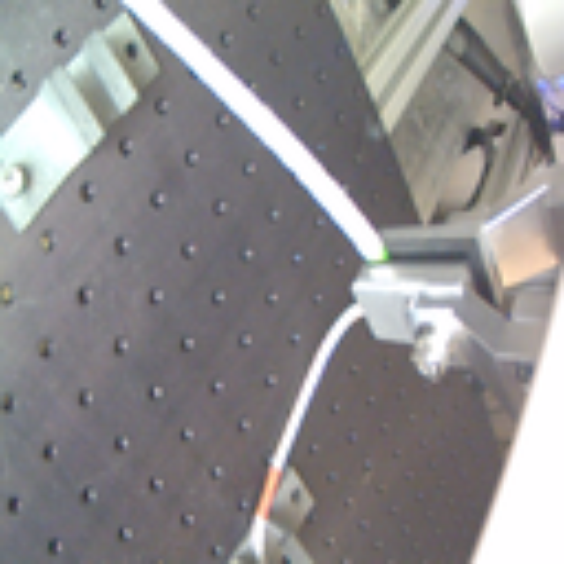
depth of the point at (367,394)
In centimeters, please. Roughly 31.3 centimeters.
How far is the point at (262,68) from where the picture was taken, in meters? Roughly 0.256 meters.
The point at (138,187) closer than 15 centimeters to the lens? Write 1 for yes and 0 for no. 0
